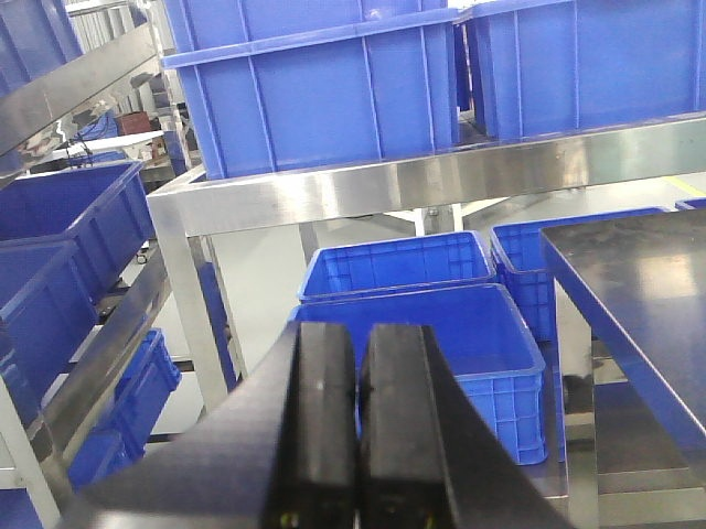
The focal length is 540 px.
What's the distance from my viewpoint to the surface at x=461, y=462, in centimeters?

7.4 cm

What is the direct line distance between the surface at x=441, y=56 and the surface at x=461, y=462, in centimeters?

59.9 cm

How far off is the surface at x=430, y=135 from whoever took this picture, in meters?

0.641 m

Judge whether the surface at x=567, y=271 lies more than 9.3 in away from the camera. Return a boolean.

true

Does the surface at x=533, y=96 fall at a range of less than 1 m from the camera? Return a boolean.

true

